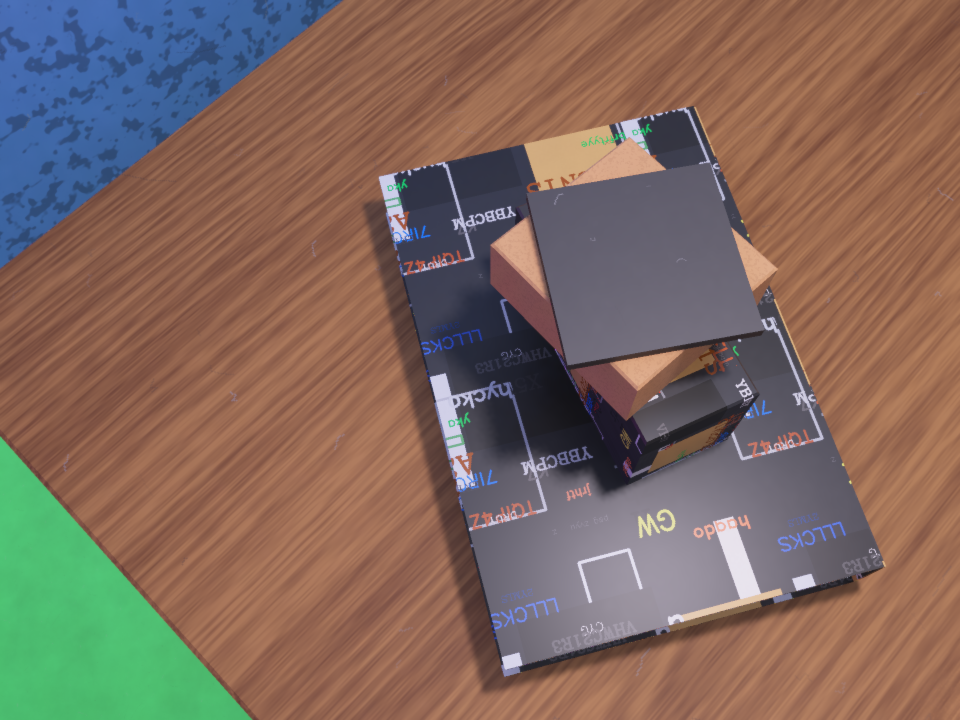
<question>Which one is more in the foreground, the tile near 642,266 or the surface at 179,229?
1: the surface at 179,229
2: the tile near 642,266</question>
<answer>2</answer>
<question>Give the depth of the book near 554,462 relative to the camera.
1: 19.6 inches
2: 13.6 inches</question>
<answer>2</answer>
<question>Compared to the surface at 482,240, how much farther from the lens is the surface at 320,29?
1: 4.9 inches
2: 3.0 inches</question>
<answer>2</answer>
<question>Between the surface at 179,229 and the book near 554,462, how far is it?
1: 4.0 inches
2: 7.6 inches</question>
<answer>2</answer>
